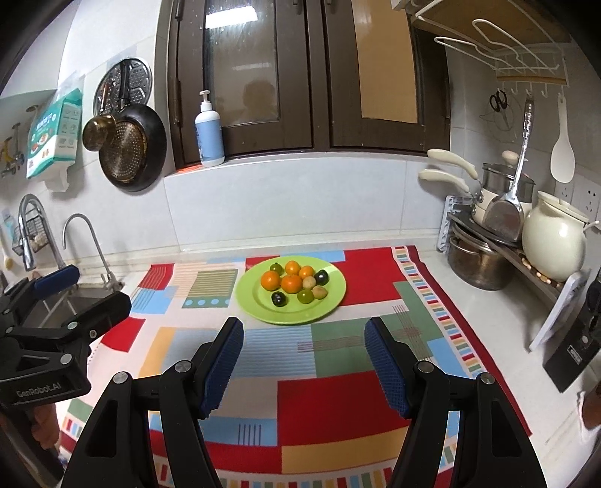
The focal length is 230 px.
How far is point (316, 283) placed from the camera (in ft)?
1.52

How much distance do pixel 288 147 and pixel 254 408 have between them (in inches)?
20.93

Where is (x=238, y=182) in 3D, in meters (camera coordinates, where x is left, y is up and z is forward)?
(0.146, 0.169, 0.483)

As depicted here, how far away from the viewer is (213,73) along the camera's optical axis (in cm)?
40.6

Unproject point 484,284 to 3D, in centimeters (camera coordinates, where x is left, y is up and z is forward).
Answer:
(-41.4, -6.0, 40.9)

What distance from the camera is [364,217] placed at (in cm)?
54.4

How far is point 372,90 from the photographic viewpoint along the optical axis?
449 mm

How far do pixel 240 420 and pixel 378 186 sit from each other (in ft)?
1.74

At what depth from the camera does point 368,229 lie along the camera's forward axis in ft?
1.84

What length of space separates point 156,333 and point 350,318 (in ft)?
1.20

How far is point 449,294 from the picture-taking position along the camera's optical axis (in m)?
0.42

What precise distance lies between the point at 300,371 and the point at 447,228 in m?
0.50

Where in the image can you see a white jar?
[552,244]

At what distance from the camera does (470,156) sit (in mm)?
455

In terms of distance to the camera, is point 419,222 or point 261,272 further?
point 419,222

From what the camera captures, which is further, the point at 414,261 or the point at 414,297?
the point at 414,261

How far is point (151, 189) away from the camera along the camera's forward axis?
18.35 inches
